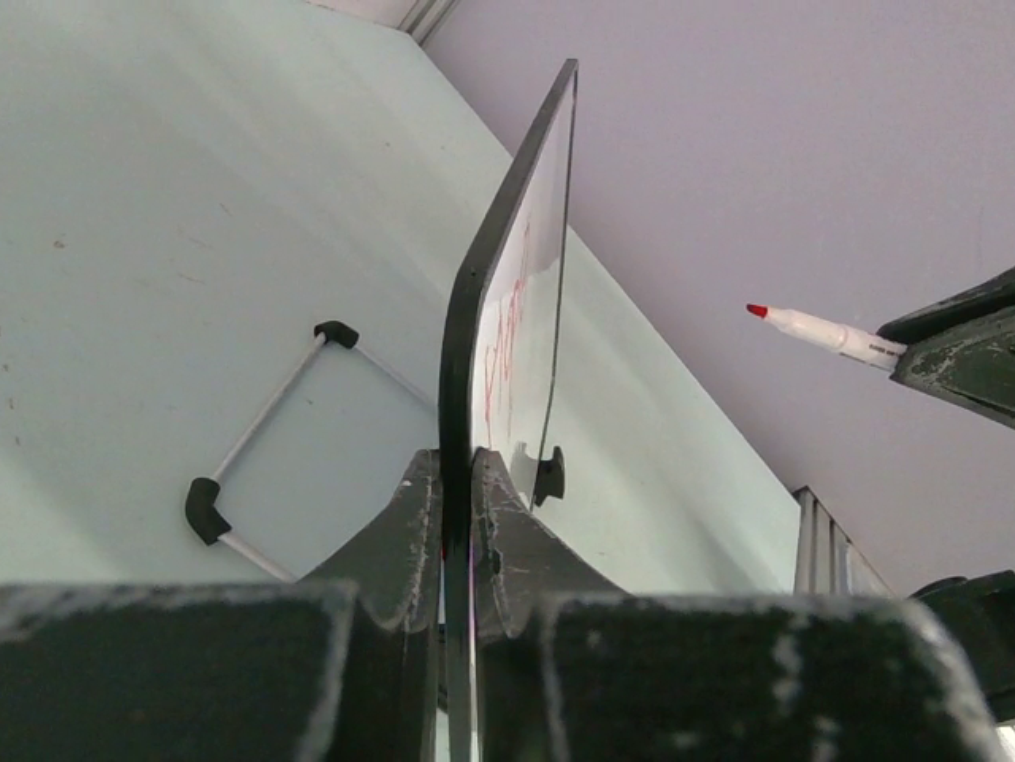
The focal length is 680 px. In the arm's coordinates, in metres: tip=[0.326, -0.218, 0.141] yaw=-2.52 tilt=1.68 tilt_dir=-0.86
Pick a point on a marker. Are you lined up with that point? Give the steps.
Marker: at (844, 340)
Spot straight below the gripper: (191, 694)
Error right in the picture: about 0.119 m
Error up in the picture: about 0.082 m
Picture right, in the arm's axes = (cos(yaw), sin(yaw)) = (cos(-2.52), sin(-2.52)) = (-0.813, -0.582)
Picture up, in the arm's axes = (-sin(yaw), cos(yaw)) = (0.582, -0.813)
Move = error right * picture right + error up * picture up = 0.119 * (-0.813, -0.582) + 0.082 * (0.582, -0.813) = (-0.049, -0.136) m
Target = tip + move = (0.326, -0.218) + (-0.049, -0.136) = (0.277, -0.354) m
Distance to move = sqrt((-0.049)^2 + (-0.136)^2) = 0.145 m
Lined up (within 0.02 m)? 0.145 >= 0.02, so no
